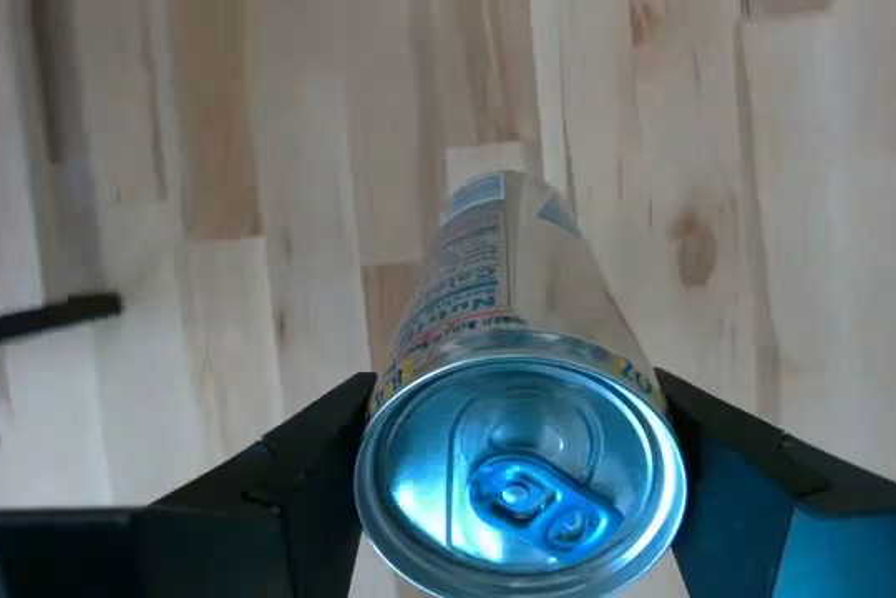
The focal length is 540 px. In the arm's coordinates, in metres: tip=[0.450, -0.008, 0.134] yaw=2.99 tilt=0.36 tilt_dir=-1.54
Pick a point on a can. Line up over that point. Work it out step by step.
Can: at (521, 472)
Where the gripper would land: (506, 397)
Offset right in the picture ≈ 0.002 m
Offset up in the picture ≈ -0.005 m
Picture right, in the arm's axes = (cos(yaw), sin(yaw)) = (cos(2.99), sin(2.99)) = (-0.989, 0.151)
Picture up, in the arm's axes = (-sin(yaw), cos(yaw)) = (-0.151, -0.989)
Move = offset right × picture right + offset up × picture up = 0.002 × (-0.989, 0.151) + (-0.005) × (-0.151, -0.989) = (-0.001, 0.005) m
Target = tip + move = (0.450, -0.008) + (-0.001, 0.005) = (0.449, -0.003) m
Length of the move = √((-0.001)² + 0.005²) = 0.005 m
Lined up before moving (within 0.02 m)? 0.005 < 0.02, so yes
